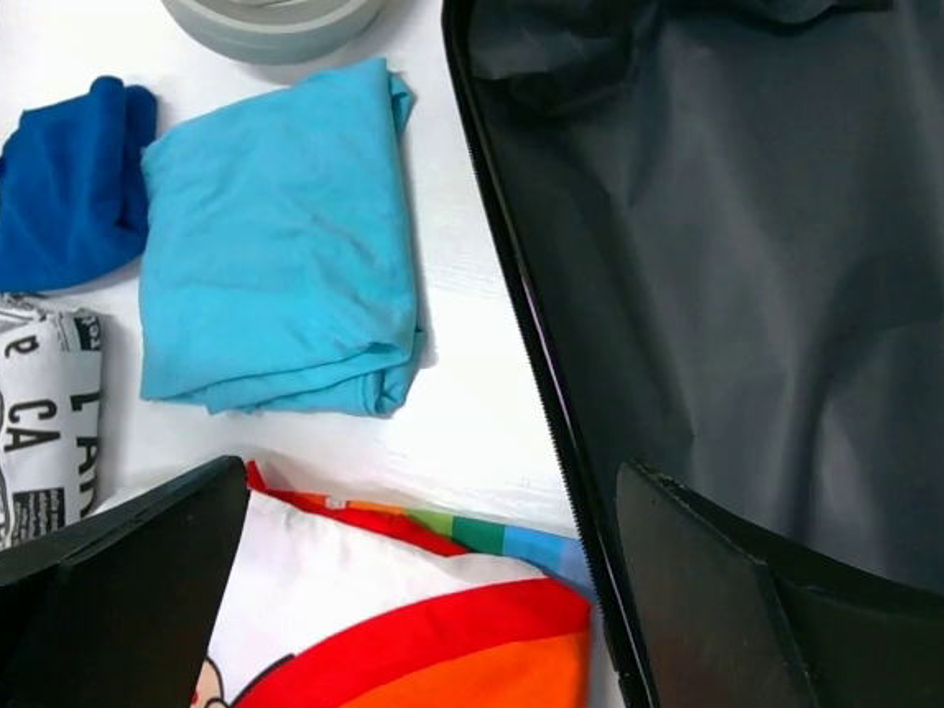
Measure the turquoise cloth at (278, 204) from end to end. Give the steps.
Actual span ≈ 22.0 cm
Edges: (276, 93), (282, 409)
Span in the image = √((282 − 276)² + (409 − 93)²) = 316 px
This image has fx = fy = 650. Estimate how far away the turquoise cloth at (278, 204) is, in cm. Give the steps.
Distance = focal length × actual span / span in the image = 650 × 22.0 / 316 = 45.3 cm
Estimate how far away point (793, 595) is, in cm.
7.2
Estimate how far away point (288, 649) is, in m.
0.371
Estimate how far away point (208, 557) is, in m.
0.127
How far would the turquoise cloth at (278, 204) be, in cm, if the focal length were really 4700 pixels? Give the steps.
Distance = focal length × actual span / span in the image = 4700 × 22.0 / 316 = 327.2 cm
